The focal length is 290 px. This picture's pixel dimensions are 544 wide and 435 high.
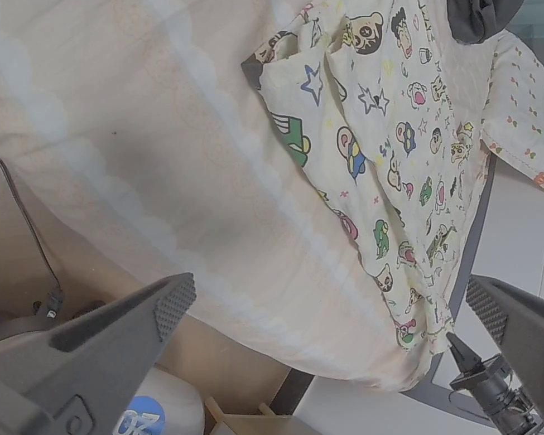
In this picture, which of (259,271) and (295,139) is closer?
(295,139)

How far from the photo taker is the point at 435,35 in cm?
33.7

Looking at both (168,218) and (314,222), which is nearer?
(168,218)

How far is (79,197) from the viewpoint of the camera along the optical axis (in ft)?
0.46

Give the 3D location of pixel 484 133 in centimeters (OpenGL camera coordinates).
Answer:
(63.9, 22.7, -70.1)

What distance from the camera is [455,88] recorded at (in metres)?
0.46

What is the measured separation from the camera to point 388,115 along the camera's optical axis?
0.912 feet

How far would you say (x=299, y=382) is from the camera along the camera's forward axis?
991 mm

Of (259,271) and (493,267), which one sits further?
(493,267)

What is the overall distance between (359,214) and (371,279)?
0.10 metres

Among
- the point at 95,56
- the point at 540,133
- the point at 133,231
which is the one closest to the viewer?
the point at 95,56

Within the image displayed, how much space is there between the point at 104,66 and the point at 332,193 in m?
0.17

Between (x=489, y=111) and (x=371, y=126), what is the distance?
0.77 metres

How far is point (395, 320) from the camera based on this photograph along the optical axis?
1.351ft

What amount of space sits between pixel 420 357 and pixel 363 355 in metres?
0.33

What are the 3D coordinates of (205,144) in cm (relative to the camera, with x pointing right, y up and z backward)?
(-3.9, 4.0, -16.2)

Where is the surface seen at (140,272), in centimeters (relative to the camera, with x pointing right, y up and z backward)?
(-8.4, -3.7, -18.7)

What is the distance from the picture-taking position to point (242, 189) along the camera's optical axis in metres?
0.19

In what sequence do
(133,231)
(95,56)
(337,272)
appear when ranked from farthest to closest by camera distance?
(337,272), (133,231), (95,56)

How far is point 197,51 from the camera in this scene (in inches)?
5.51

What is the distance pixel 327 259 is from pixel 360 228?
0.04 m

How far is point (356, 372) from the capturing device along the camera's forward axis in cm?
40.1
